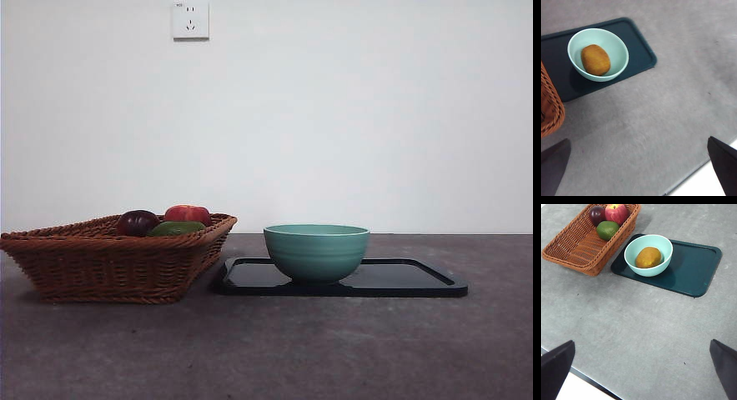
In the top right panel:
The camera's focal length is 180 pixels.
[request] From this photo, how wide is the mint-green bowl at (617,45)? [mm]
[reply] It measures about 127 mm.
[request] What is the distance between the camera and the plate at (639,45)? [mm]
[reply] Maybe 494 mm.
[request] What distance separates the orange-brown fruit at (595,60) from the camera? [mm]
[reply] 385 mm, roughly.
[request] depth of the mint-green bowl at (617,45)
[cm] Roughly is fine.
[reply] 42 cm or so.
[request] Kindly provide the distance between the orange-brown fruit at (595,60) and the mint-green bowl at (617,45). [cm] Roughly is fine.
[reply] Somewhere around 7 cm.
